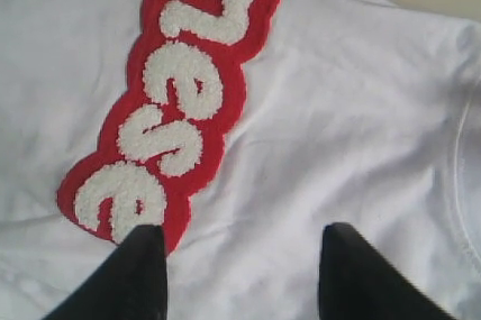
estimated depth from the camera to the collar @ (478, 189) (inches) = 9.8
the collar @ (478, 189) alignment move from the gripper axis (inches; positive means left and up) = -4.2, -1.8
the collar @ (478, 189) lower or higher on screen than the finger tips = higher
